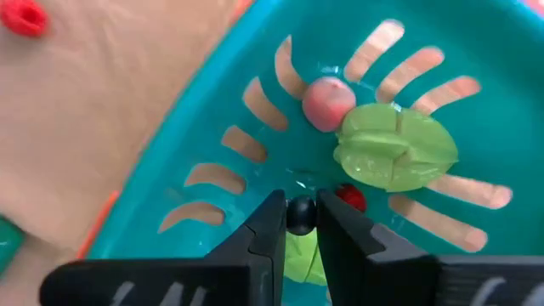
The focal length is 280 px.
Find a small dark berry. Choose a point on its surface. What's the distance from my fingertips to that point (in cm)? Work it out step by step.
Where the fingertips would meet: at (304, 200), depth ≈ 10.9 cm
Small dark berry: at (299, 212), depth ≈ 10.1 cm
Forward = object depth - fingertip depth = 10.1 - 10.9 = -0.8 cm
Right of the fingertips ≈ -0.2 cm
Down from the fingertips ≈ 0.3 cm
Distance = √(forward² + right² + down²) = √((-0.8)² + (-0.2)² + 0.3²) = 0.9 cm
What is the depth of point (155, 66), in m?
0.193
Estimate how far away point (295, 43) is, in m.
0.151
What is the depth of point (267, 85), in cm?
16.2
